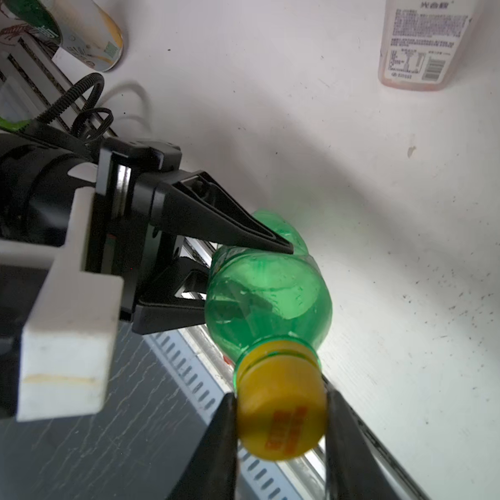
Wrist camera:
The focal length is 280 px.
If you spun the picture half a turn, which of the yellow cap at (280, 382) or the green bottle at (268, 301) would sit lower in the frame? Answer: the green bottle
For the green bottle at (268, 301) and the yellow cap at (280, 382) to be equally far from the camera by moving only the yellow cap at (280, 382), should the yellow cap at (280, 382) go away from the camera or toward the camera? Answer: away from the camera
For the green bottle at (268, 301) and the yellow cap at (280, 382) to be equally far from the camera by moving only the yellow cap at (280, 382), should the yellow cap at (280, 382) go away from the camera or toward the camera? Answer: away from the camera
